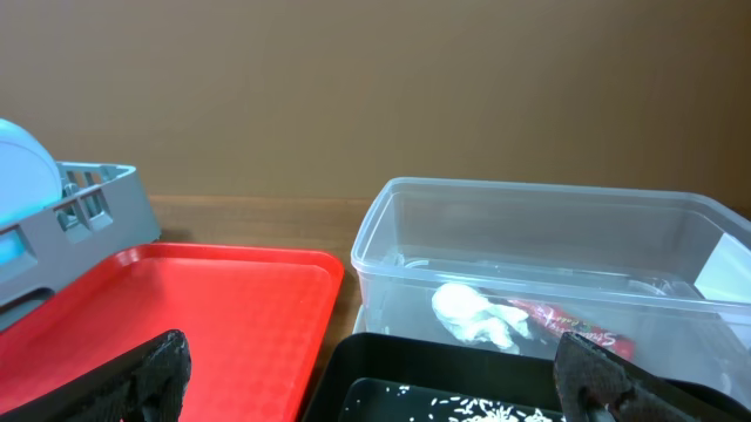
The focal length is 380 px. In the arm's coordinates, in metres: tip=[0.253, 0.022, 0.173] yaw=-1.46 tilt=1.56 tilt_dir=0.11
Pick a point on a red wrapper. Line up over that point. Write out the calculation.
Red wrapper: at (559, 321)
Going straight down, the gripper lands: below the picture
Offset right in the picture ≈ 0.131 m
Offset up in the picture ≈ 0.139 m
Picture right, in the arm's axes = (cos(yaw), sin(yaw)) = (cos(-1.46), sin(-1.46)) = (0.111, -0.994)
Picture up, in the arm's axes = (-sin(yaw), cos(yaw)) = (0.994, 0.111)
Move = offset right × picture right + offset up × picture up = 0.131 × (0.111, -0.994) + 0.139 × (0.994, 0.111) = (0.153, -0.115) m
New position = tip + move = (0.253, 0.022) + (0.153, -0.115) = (0.406, -0.093) m
Length of the move = √(0.153² + (-0.115)²) = 0.191 m
Lined up before moving (within 0.02 m)? 0.191 ≥ 0.02, so no
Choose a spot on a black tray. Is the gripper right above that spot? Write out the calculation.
Black tray: at (467, 371)
Going straight down, the gripper lands: below the picture
Offset right in the picture ≈ 0.069 m
Offset up in the picture ≈ 0.137 m
Picture right, in the arm's axes = (cos(yaw), sin(yaw)) = (cos(-1.46), sin(-1.46)) = (0.111, -0.994)
Picture up, in the arm's axes = (-sin(yaw), cos(yaw)) = (0.994, 0.111)
Move = offset right × picture right + offset up × picture up = 0.069 × (0.111, -0.994) + 0.137 × (0.994, 0.111) = (0.144, -0.053) m
New position = tip + move = (0.253, 0.022) + (0.144, -0.053) = (0.397, -0.031) m
Length of the move = √(0.144² + (-0.053)²) = 0.153 m
Lined up (within 0.02 m)? 0.153 ≥ 0.02, so no
